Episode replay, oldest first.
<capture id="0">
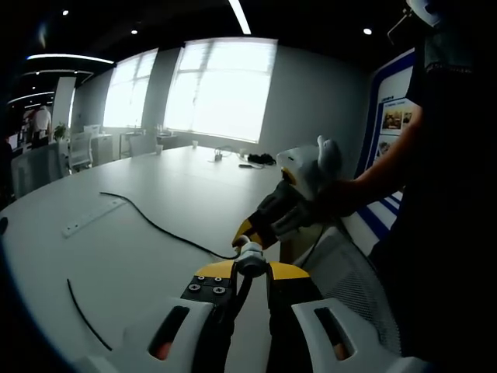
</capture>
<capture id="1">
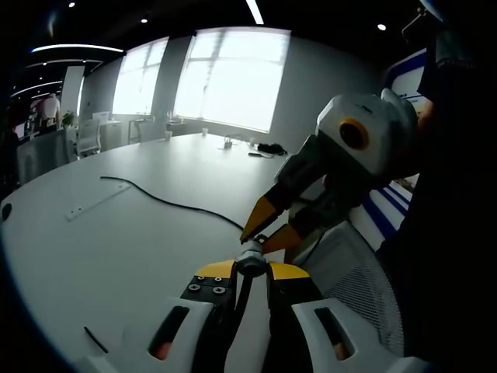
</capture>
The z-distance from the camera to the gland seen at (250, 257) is 0.11 metres.
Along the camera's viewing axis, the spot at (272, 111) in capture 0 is 2.26 metres out.
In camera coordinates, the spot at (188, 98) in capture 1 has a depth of 2.62 metres.
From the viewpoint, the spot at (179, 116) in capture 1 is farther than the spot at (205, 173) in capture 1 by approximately 2.00 metres.
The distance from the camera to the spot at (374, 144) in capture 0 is 1.61 metres.
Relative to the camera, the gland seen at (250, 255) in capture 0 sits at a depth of 0.10 metres.
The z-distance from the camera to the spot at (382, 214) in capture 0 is 1.37 metres.
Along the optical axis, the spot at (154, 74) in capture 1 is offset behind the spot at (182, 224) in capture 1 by 2.16 metres.
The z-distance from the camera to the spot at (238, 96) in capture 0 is 2.37 metres.
